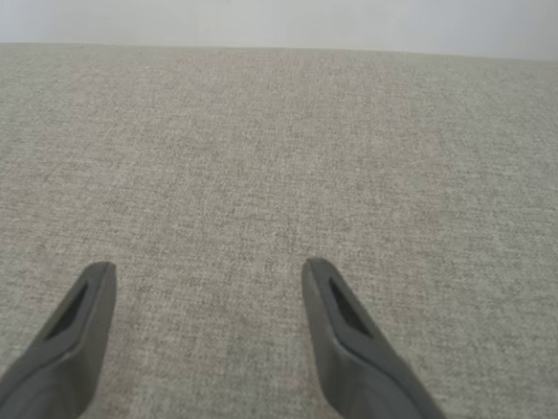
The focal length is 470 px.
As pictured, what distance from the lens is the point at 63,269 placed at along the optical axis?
0.411 ft

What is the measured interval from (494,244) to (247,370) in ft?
0.266

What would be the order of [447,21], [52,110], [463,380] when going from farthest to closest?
1. [447,21]
2. [52,110]
3. [463,380]

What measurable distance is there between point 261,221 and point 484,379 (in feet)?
0.232

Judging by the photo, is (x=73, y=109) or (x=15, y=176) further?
(x=73, y=109)

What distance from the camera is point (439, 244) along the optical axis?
14.0 centimetres

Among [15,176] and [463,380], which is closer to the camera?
[463,380]

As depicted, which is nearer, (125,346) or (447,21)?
(125,346)

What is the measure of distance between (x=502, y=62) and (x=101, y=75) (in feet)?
0.704

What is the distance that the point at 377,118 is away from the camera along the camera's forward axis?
0.200 metres

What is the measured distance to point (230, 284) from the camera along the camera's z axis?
12.4 centimetres

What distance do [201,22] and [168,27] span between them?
0.033m

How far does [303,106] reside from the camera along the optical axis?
20.7 centimetres

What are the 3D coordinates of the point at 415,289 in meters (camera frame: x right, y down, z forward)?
(0.035, 0.021, 0.126)

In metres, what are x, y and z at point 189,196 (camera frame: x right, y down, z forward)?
(-0.029, -0.004, 0.153)

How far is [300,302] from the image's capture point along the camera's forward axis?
12.1 cm

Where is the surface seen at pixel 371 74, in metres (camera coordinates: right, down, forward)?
(0.045, -0.067, 0.243)

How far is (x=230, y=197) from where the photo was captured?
153 mm

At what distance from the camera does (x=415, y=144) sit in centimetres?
18.3

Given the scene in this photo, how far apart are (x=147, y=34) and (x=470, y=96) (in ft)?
1.109

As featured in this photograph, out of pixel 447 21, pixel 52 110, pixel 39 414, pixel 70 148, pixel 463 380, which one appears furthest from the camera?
pixel 447 21

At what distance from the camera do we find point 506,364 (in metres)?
0.110

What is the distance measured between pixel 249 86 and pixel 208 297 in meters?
0.132
